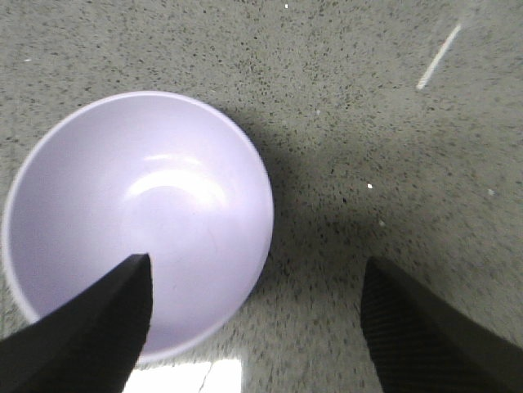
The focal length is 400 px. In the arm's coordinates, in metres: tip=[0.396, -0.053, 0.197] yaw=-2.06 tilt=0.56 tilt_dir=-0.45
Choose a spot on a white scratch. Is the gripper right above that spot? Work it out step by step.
White scratch: pixel (423, 79)
Going straight down, the gripper lands at: (261, 275)
Offset right in the picture ≈ 0.113 m
Offset up in the picture ≈ 0.134 m
Picture right, in the arm's axes = (cos(yaw), sin(yaw)) = (cos(-2.06), sin(-2.06)) = (-0.470, -0.883)
Picture up, in the arm's axes = (-sin(yaw), cos(yaw)) = (0.883, -0.470)
Move = offset right · picture right + offset up · picture up = 0.113 · (-0.470, -0.883) + 0.134 · (0.883, -0.470) = (0.065, -0.163) m
Target = tip + move = (0.396, -0.053) + (0.065, -0.163) = (0.461, -0.216) m
Length of the move = √(0.065² + (-0.163)²) = 0.175 m
Lined up (within 0.02 m)? 0.175 ≥ 0.02, so no
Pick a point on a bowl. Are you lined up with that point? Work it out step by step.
Bowl: pixel (149, 172)
Going straight down, the gripper lands at: (261, 275)
Offset right in the picture ≈ -0.071 m
Offset up in the picture ≈ 0.061 m
Picture right, in the arm's axes = (cos(yaw), sin(yaw)) = (cos(-2.06), sin(-2.06)) = (-0.470, -0.883)
Picture up, in the arm's axes = (-sin(yaw), cos(yaw)) = (0.883, -0.470)
Move = offset right · picture right + offset up · picture up = -0.071 · (-0.470, -0.883) + 0.061 · (0.883, -0.470) = (0.087, 0.034) m
Target = tip + move = (0.396, -0.053) + (0.087, 0.034) = (0.483, -0.019) m
Length of the move = √(0.087² + 0.034²) = 0.093 m
Lined up (within 0.02 m)? 0.093 ≥ 0.02, so no
